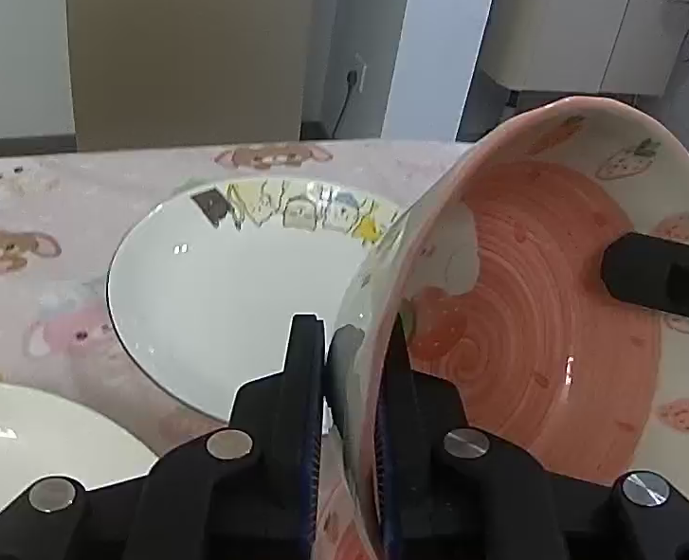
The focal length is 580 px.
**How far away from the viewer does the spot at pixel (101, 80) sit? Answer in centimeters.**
108.8

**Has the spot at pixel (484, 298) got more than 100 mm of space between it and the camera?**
Yes

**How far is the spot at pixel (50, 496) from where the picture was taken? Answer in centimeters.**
6.9

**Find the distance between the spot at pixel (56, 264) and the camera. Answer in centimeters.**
33.5

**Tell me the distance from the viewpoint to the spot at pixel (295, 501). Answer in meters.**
0.079

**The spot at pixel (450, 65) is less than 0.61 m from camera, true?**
No

